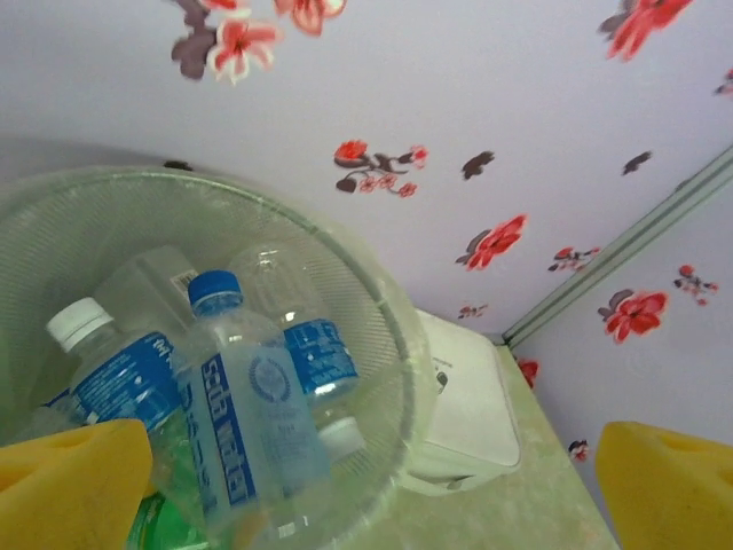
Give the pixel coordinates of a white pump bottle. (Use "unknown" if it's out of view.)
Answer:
unknown
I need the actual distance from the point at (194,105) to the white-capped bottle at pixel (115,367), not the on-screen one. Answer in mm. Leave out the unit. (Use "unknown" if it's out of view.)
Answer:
218
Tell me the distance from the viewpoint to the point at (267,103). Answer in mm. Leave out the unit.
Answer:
383
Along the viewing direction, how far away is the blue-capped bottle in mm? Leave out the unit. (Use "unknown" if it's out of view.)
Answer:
227
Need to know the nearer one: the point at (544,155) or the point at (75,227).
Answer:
point at (75,227)
